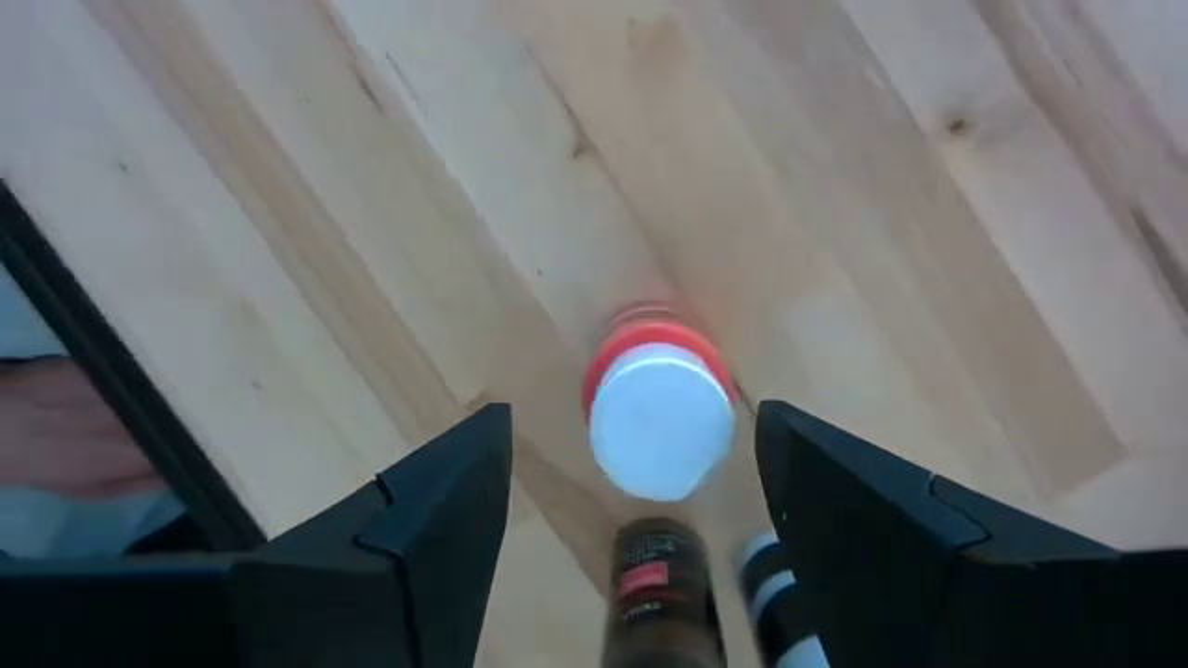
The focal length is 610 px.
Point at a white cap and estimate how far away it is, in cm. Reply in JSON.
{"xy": [661, 411], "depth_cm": 11.4}
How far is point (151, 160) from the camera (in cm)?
21.7
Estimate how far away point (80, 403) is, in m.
0.26
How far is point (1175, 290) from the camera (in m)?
0.19
